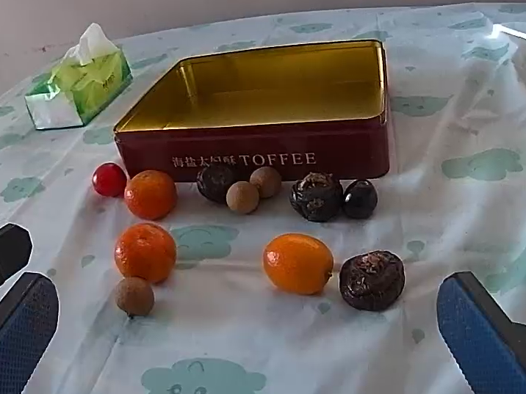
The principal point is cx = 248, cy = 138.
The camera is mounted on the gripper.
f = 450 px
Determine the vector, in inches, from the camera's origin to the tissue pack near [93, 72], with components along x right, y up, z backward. (-8.1, 3.8, -22.5)
